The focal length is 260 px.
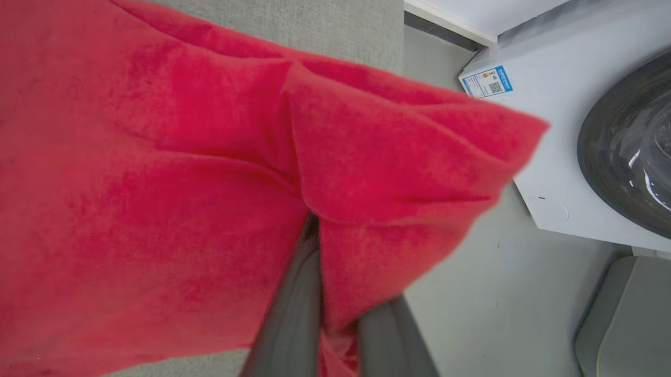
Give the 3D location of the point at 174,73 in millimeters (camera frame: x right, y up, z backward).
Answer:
(-75, 53, -119)

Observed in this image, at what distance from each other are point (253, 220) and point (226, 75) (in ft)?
0.237

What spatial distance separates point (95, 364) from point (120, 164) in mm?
114

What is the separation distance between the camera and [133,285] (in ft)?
0.390

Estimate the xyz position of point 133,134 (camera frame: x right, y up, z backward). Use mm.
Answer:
(-94, 24, -117)

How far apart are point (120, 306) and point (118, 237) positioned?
0.117 feet

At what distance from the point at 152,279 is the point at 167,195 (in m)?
0.042

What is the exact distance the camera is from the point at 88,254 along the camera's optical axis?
0.111 m

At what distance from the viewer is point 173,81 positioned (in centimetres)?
11.9

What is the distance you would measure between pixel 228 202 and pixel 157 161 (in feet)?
0.122

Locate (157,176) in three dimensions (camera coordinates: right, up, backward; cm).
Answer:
(-8.2, 0.4, -11.8)

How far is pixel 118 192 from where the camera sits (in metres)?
0.114

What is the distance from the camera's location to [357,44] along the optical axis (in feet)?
0.582

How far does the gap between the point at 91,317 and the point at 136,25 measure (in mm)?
139

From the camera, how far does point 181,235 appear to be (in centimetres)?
12.4

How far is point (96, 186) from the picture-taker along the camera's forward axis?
111 millimetres

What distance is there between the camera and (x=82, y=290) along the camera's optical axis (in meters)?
0.111

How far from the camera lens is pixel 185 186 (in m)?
0.123
